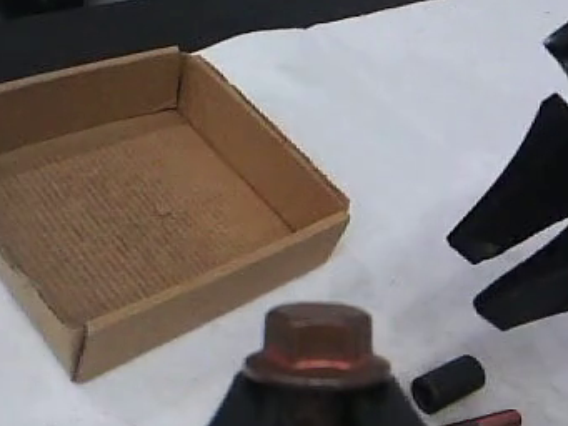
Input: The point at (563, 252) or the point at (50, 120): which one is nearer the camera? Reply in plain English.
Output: In the comparison between the point at (563, 252) and the point at (50, 120), the closer to the camera is the point at (563, 252).
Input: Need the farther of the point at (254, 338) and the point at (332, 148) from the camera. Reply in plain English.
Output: Ranking the point at (254, 338) and the point at (332, 148) by depth, the farther comes out as the point at (332, 148).
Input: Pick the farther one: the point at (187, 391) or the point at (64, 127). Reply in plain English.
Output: Seen from the camera, of the point at (187, 391) and the point at (64, 127) the further one is the point at (64, 127).
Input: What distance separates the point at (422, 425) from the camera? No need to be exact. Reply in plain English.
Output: The distance between the lens and the point at (422, 425) is 10 cm.
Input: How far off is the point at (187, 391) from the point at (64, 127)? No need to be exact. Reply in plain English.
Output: The real-world distance between the point at (64, 127) and the point at (187, 391) is approximately 18 cm.
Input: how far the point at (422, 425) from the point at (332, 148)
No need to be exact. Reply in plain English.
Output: The 3D distance between the point at (422, 425) and the point at (332, 148) comes to 43 cm.
